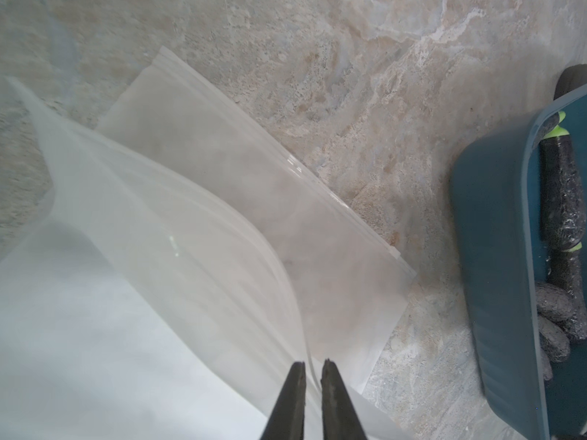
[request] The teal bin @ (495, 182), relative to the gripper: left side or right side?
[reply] right
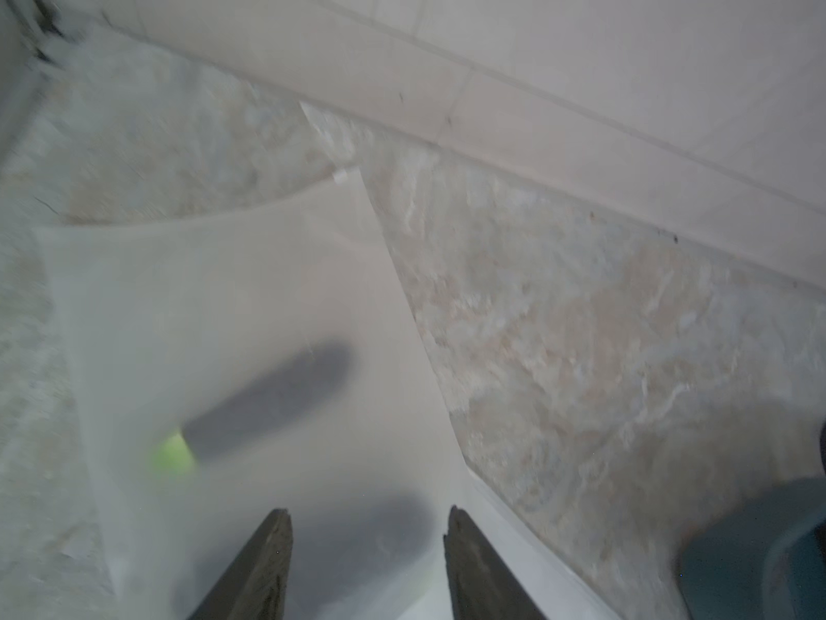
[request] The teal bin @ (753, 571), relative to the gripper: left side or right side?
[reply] right
